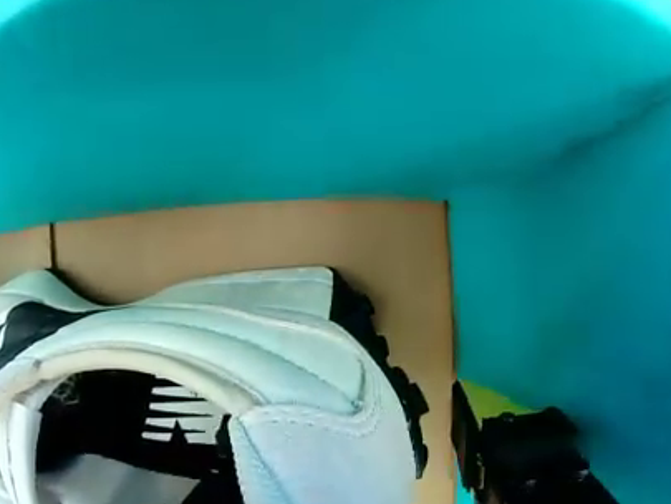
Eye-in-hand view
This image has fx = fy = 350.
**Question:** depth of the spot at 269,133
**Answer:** The camera sees the spot at 269,133 at a depth of 7.8 cm.

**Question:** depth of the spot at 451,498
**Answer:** The camera sees the spot at 451,498 at a depth of 15.9 cm.

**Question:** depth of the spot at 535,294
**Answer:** The camera sees the spot at 535,294 at a depth of 9.0 cm.

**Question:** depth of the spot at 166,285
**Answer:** The camera sees the spot at 166,285 at a depth of 15.1 cm.

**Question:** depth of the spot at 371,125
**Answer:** The camera sees the spot at 371,125 at a depth of 7.5 cm.

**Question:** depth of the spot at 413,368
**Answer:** The camera sees the spot at 413,368 at a depth of 15.7 cm.

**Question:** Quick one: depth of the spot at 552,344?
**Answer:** From where the picture was taken, the spot at 552,344 is about 8.2 cm away.

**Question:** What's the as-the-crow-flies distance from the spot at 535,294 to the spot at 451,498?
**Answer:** The spot at 535,294 and the spot at 451,498 sit about 14.8 cm from each other.

